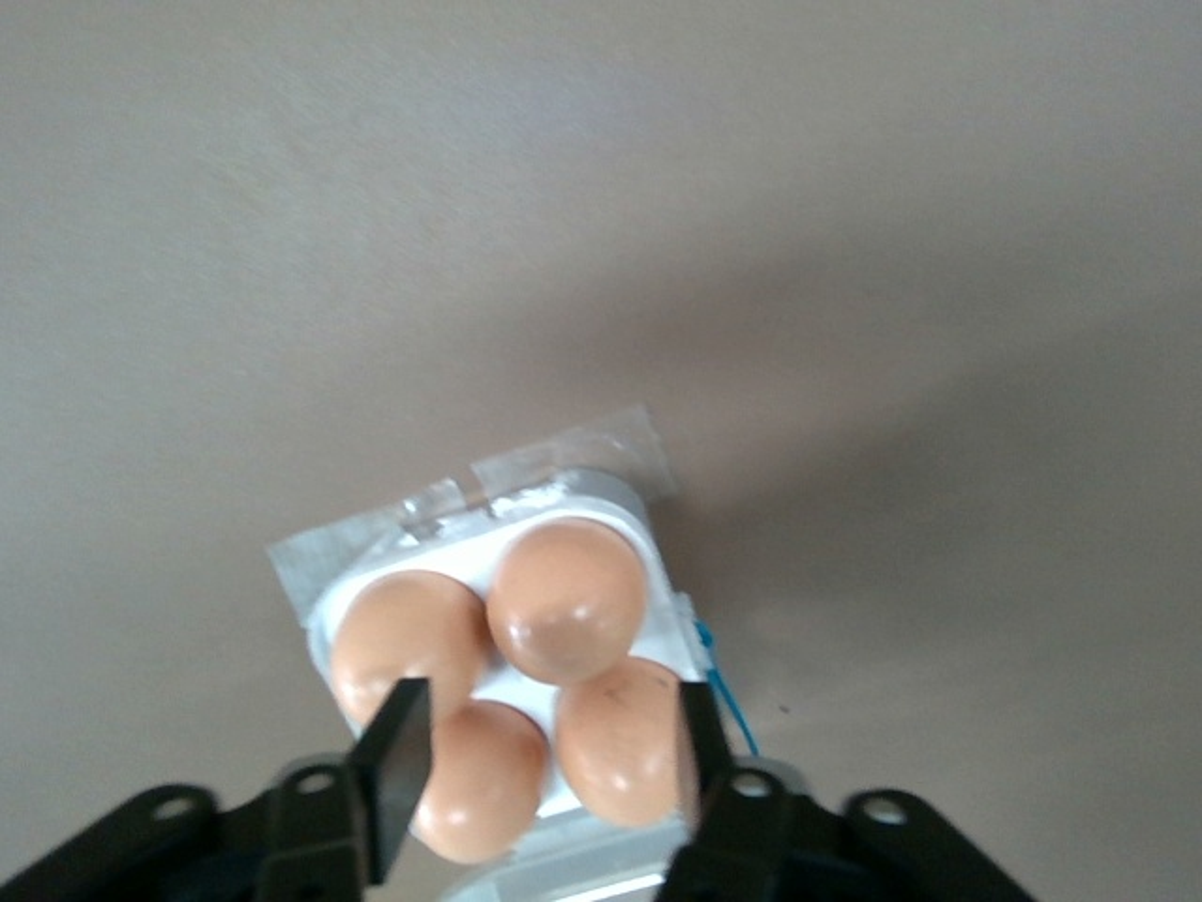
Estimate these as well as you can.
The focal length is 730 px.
Width-wise, the egg comes in at 0.04 m.
Taking depth into account, the egg at column 570, row 596 and the tray at column 613, row 506 are 0.03 m apart.
